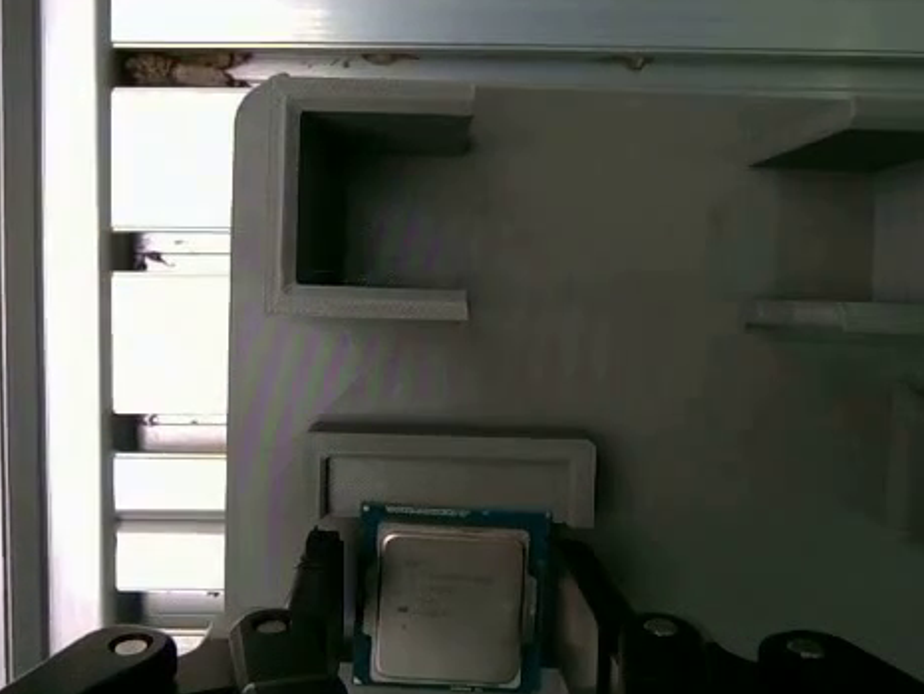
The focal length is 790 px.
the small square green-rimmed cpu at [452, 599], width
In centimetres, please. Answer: ~3.6 cm
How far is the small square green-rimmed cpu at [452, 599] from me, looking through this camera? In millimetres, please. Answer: ~154 mm
